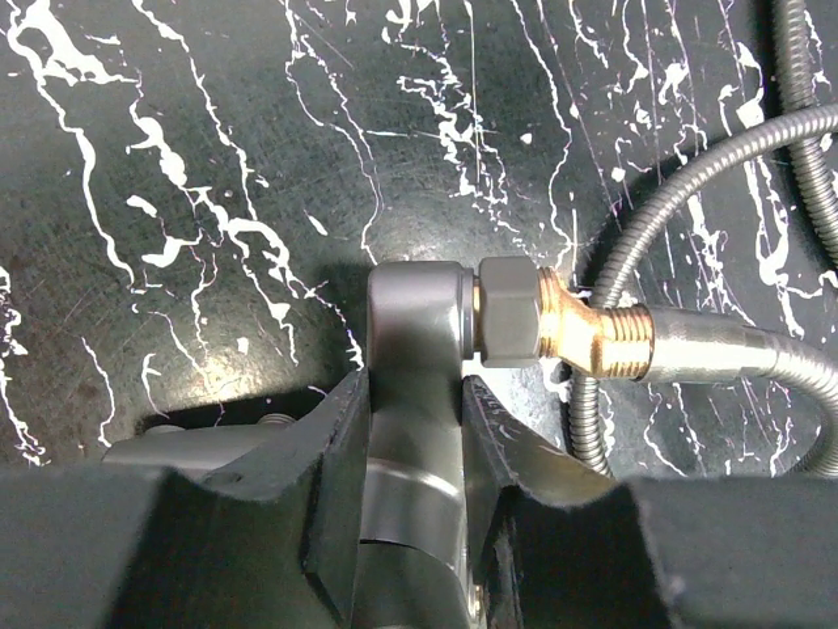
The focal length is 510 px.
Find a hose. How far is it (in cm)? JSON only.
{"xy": [801, 125], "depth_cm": 23.0}
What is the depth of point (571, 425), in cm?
24.5
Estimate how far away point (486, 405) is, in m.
0.116
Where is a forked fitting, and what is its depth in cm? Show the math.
Location: (530, 320)
Endpoints: (476, 308), (653, 327)
Span in pixels = √((653 - 476)² + (327 - 308)²) = 178 px
Real span ≈ 4.7 cm
Depth = focal length · real span / span in pixels = 510 · 4.7 / 178 = 13.5 cm
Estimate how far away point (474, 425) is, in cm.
10.3
